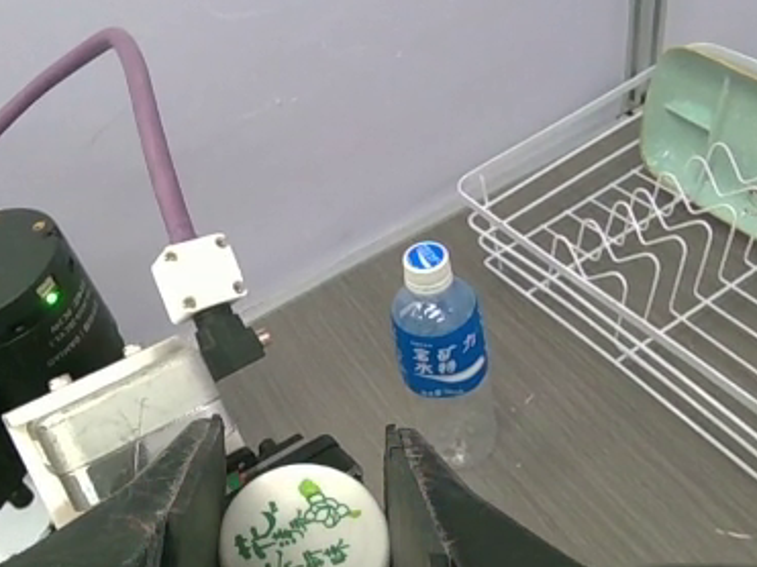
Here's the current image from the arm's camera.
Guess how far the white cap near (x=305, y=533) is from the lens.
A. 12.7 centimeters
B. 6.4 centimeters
A. 12.7 centimeters
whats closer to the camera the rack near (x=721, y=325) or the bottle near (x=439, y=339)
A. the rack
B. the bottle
B. the bottle
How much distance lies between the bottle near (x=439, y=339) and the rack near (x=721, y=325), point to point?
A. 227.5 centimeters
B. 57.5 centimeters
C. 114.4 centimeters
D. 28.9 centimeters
D. 28.9 centimeters
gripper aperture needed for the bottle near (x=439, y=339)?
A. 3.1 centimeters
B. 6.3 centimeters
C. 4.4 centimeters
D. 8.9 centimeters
B. 6.3 centimeters
